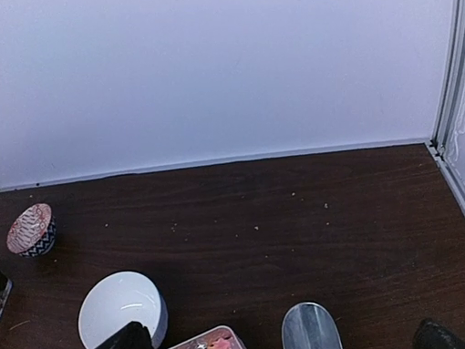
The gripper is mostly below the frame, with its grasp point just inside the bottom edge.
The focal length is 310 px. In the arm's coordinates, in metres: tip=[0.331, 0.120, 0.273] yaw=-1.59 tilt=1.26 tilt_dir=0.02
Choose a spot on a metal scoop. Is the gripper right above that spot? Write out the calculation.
Metal scoop: at (313, 347)
Going straight down, the gripper lands: below the image
Error right in the image ≈ 0.007 m
Error up in the image ≈ 0.061 m
Image right, in the arm's axes = (cos(yaw), sin(yaw)) = (cos(-1.59), sin(-1.59)) = (-0.019, -1.000)
Image up, in the arm's axes = (-sin(yaw), cos(yaw)) = (1.000, -0.019)
Move = error right × image right + error up × image up = 0.007 × (-0.019, -1.000) + 0.061 × (1.000, -0.019) = (0.061, -0.008) m
Goal = tip + move = (0.331, 0.120) + (0.061, -0.008) = (0.392, 0.112) m
Length of the move = √(0.061² + (-0.008)²) = 0.062 m
Lined up (within 0.02 m)? 0.062 ≥ 0.02, so no
